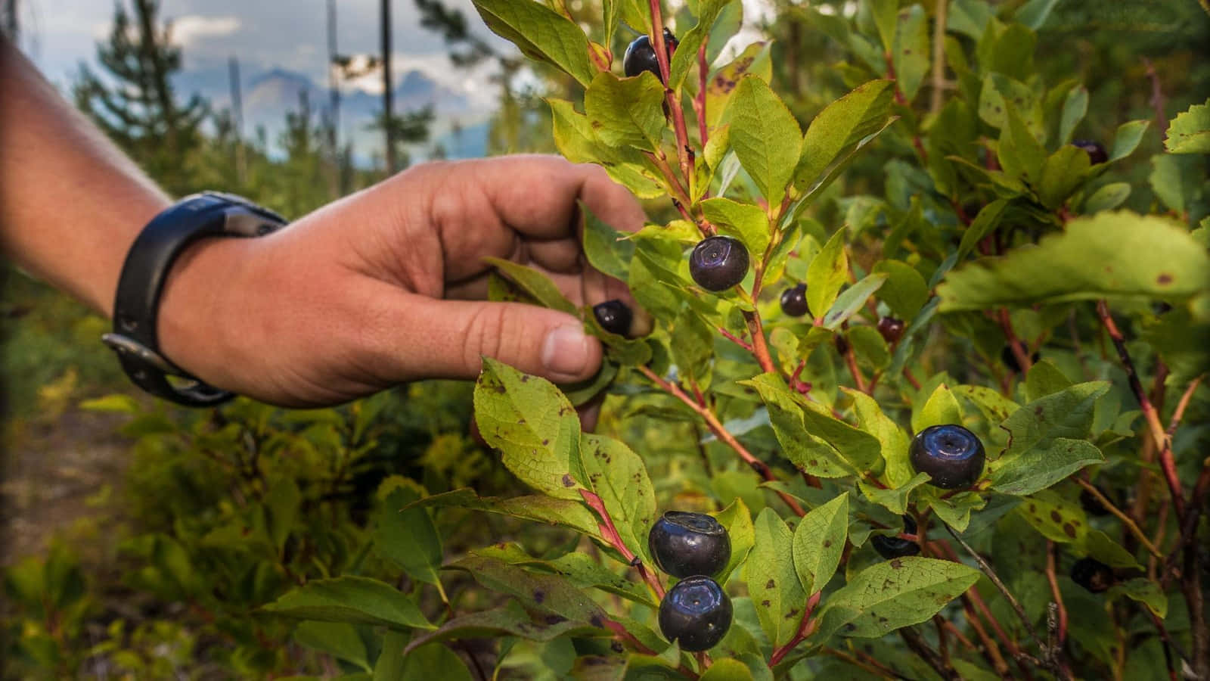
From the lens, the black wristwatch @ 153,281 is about 24.6 cm away.
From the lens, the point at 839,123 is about 10.9 cm away.
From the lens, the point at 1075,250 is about 7.8 cm away.
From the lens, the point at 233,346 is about 23.8 cm away.
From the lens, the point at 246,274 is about 23.8 cm away.
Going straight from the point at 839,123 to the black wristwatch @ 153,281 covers 20.9 cm.
